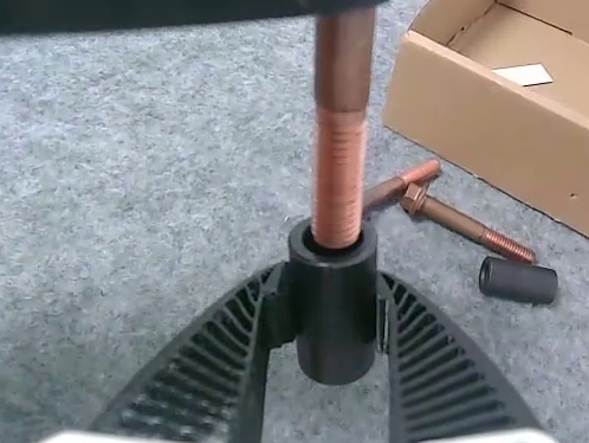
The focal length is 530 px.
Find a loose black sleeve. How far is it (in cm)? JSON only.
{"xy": [518, 278], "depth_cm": 26.1}
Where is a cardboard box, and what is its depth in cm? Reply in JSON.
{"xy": [541, 172], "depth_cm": 29.0}
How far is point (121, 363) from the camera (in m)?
0.226
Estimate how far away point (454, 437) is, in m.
0.080
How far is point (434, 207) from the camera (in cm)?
28.4
